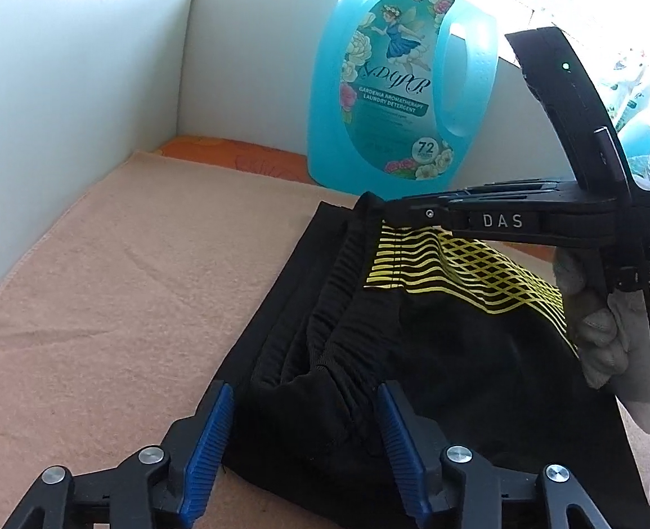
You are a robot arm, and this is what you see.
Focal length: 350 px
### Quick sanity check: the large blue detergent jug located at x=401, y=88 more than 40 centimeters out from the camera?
no

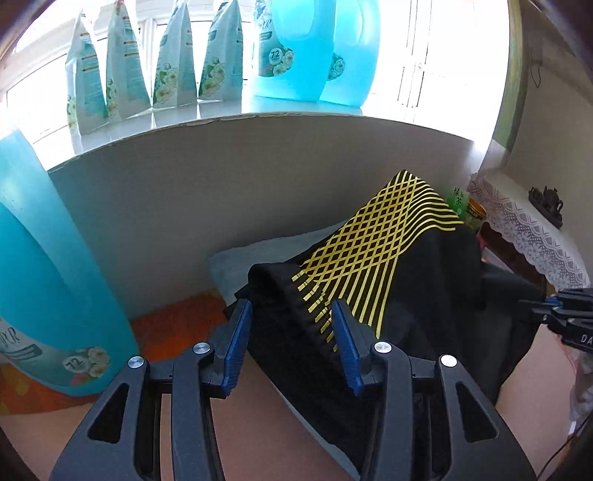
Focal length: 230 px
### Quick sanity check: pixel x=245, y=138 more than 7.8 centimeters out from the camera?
yes

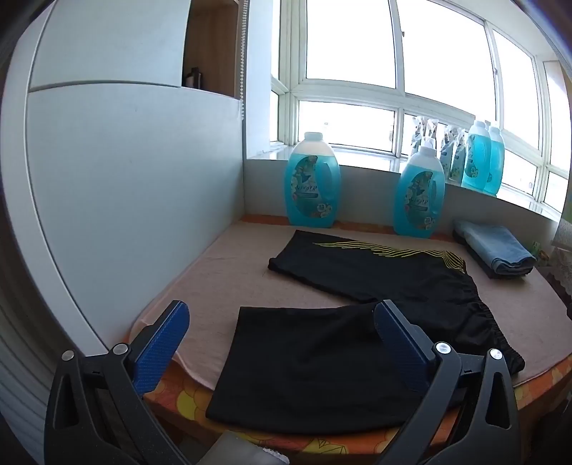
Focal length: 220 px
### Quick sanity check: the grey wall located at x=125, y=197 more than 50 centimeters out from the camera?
no

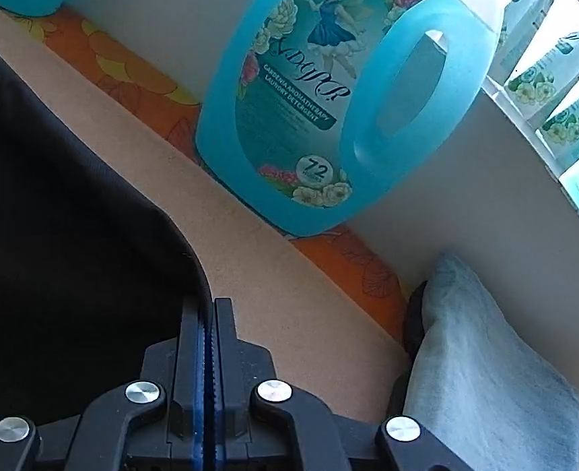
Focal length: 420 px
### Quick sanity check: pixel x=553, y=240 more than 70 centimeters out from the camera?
no

